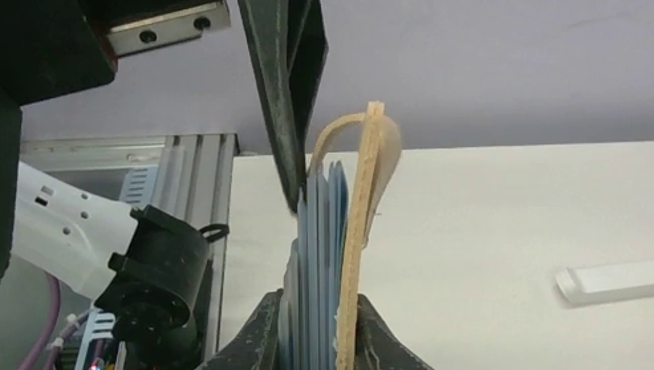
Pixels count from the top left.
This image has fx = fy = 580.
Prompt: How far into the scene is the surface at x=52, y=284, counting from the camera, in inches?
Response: 22.2 inches

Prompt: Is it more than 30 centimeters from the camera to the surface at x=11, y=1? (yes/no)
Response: no

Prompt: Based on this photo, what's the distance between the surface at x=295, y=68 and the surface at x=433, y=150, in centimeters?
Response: 55.7 centimeters

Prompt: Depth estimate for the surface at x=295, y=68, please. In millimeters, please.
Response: 189 millimeters

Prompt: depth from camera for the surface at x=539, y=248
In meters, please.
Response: 0.610 meters

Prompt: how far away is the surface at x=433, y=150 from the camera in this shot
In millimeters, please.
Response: 727 millimeters

